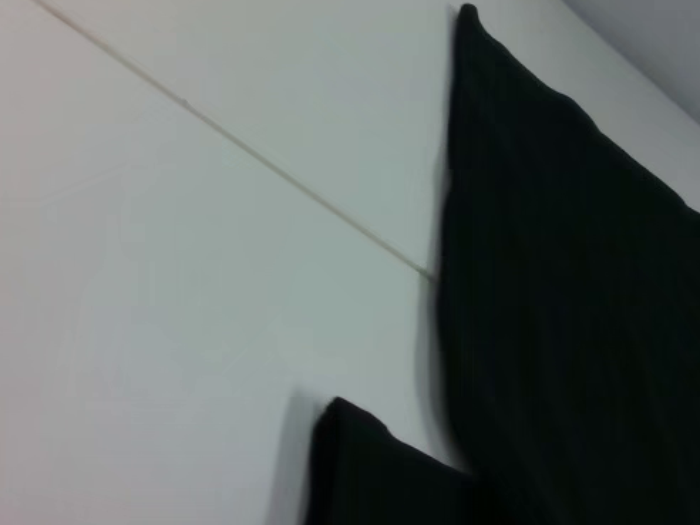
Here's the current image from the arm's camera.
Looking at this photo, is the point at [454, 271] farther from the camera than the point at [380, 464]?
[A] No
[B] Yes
B
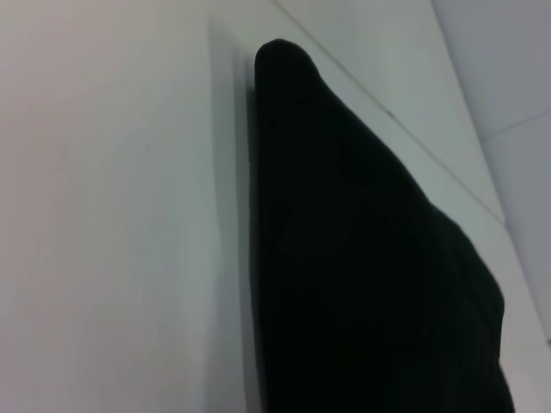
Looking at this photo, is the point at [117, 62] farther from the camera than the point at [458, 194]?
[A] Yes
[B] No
B
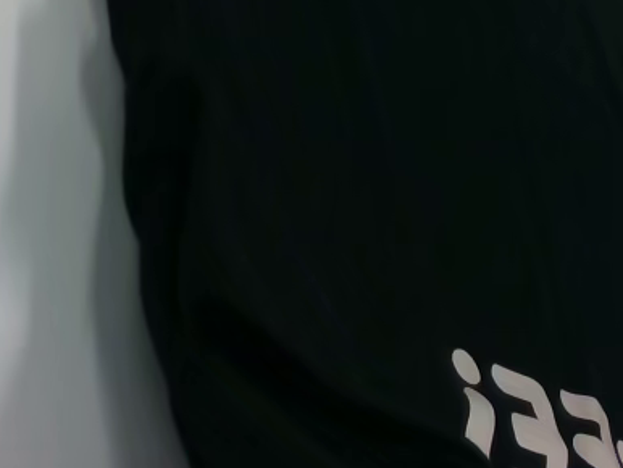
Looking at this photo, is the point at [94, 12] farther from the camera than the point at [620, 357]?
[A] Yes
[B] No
B
